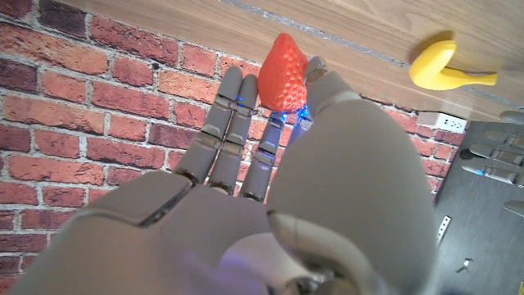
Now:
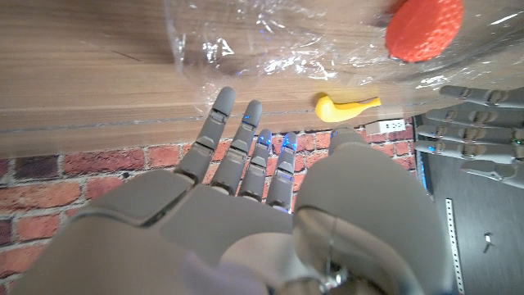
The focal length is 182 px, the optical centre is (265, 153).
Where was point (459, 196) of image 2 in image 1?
[461, 218]
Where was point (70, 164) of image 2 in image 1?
[98, 29]
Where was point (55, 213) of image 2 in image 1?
[80, 79]
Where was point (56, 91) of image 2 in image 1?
out of view
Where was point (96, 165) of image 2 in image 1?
[126, 41]
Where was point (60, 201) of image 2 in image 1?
[86, 69]
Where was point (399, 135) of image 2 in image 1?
[446, 137]
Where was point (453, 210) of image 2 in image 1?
[447, 228]
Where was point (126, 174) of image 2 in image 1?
[156, 66]
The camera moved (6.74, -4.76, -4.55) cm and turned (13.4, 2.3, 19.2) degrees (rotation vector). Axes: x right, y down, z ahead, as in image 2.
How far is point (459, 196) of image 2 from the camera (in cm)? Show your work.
Same point in image 1: (461, 218)
Lens distortion: small, but non-square pixels can throw off triangulation
Depth by eye ≈ 155.4 cm
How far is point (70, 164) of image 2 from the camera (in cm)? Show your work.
Same point in image 1: (98, 29)
Lens distortion: small, but non-square pixels can throw off triangulation
Depth by eye ≈ 49.1 cm
